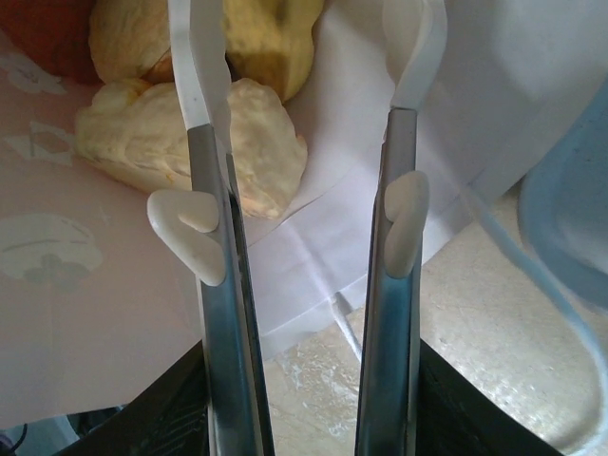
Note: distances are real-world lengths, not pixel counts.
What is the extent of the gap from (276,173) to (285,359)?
0.115 meters

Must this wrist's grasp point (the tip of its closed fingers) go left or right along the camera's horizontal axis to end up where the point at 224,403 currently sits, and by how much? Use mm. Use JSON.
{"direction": "left", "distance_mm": 17}

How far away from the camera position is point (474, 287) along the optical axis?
14.9 centimetres

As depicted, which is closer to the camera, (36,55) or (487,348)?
(487,348)

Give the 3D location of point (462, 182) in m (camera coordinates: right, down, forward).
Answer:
(0.063, -0.017, 0.148)

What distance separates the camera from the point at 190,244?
76 millimetres

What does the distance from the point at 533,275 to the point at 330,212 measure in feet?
0.298

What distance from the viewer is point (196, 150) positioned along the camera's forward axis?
0.091m

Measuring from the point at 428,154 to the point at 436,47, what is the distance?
2.58 inches

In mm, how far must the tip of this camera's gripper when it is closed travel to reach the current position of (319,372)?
115

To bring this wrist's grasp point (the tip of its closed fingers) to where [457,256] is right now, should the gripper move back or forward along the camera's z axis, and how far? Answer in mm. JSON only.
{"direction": "forward", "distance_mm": 56}

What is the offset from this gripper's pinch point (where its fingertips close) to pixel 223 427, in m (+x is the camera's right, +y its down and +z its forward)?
(-0.017, 0.005, -0.026)

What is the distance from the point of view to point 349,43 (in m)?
0.163

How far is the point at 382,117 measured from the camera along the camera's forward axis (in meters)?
0.163

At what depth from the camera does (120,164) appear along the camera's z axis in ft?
0.551

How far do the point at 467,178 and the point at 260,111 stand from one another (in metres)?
0.085

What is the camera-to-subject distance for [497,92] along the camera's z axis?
137 mm

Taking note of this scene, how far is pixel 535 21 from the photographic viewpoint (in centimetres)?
12.8

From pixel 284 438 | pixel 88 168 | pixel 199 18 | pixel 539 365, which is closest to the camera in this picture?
pixel 199 18

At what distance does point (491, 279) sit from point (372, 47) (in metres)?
0.108

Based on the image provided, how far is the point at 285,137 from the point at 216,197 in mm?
77

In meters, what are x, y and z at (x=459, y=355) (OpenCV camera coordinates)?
(0.065, 0.055, 0.156)

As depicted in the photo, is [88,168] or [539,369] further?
[88,168]

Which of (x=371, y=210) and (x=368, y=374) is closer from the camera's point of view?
(x=368, y=374)

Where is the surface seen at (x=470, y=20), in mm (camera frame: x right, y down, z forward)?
(63, -77, 139)

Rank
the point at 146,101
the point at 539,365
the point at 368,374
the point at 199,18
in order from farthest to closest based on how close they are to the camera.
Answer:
the point at 146,101, the point at 539,365, the point at 199,18, the point at 368,374

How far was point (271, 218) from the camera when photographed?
171 mm
